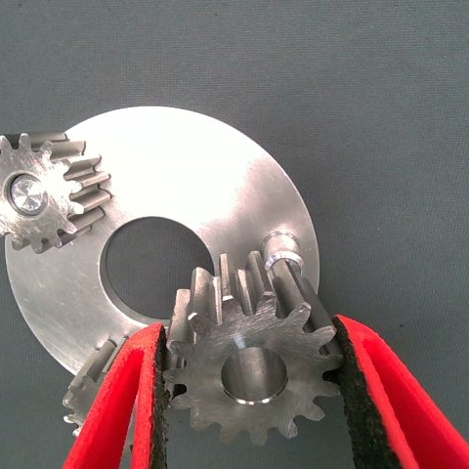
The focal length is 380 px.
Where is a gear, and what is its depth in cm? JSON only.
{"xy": [41, 192], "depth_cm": 12.8}
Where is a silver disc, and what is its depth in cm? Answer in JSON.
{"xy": [182, 166], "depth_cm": 14.9}
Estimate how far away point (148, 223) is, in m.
0.162
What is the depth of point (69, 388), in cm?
14.9
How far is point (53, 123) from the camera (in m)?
0.155
